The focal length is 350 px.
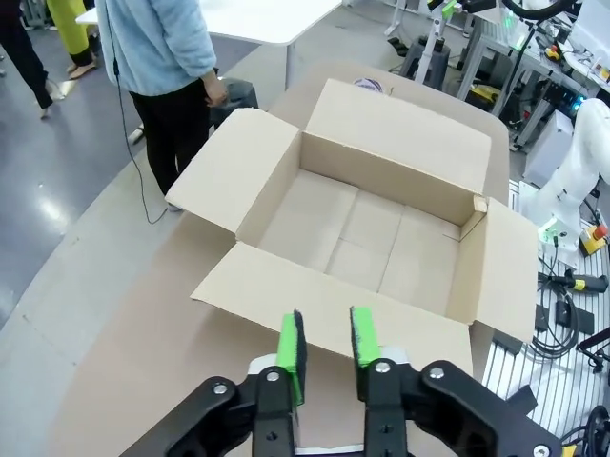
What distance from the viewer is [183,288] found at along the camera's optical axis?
0.531 metres

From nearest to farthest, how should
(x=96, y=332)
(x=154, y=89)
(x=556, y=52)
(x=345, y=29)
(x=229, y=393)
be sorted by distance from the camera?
(x=229, y=393) → (x=154, y=89) → (x=96, y=332) → (x=556, y=52) → (x=345, y=29)

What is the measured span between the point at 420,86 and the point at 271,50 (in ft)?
6.847

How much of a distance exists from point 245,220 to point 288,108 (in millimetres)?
409

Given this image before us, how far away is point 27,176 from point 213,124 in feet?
4.460

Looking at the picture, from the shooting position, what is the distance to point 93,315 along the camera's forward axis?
4.317 feet

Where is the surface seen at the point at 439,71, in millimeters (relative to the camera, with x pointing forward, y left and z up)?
(2150, -972, 1150)

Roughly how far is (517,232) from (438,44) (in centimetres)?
209.4

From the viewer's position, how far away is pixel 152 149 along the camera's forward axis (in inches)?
52.25

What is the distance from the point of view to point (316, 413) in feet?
1.466

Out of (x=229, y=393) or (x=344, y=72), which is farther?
(x=344, y=72)

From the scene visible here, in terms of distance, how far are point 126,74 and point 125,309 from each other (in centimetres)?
79.8

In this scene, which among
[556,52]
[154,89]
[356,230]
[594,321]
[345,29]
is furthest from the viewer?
[345,29]

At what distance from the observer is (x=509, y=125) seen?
2121 mm

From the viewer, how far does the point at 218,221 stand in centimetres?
47.1

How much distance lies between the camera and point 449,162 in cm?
58.6

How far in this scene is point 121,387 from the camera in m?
0.434

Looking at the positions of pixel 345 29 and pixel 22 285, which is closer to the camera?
pixel 22 285

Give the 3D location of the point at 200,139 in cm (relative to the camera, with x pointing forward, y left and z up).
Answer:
(122.0, 38.3, 34.9)

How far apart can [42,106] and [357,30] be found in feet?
9.552

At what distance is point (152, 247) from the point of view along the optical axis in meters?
1.522

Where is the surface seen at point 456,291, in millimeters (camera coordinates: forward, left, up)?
(535, -255, -98)

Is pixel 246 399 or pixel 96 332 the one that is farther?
pixel 96 332
